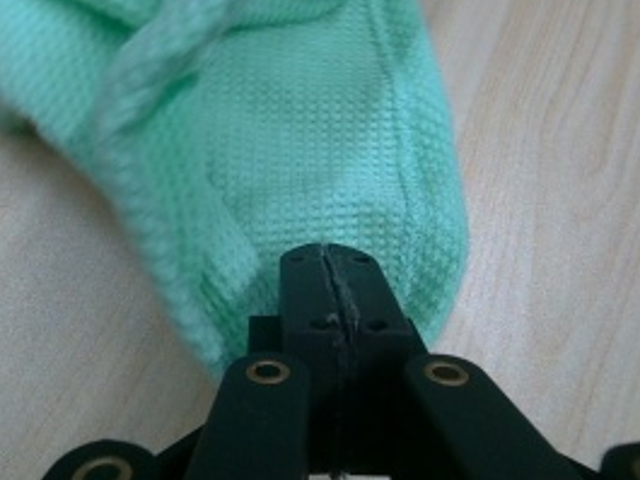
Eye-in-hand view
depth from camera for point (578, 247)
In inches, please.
Approximately 5.5 inches.

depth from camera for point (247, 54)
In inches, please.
Approximately 4.4 inches.

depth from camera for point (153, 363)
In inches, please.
Approximately 4.0 inches.

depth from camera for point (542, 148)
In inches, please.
Approximately 5.8 inches.

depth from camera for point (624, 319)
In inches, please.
Approximately 5.3 inches.

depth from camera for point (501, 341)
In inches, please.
Approximately 4.9 inches.

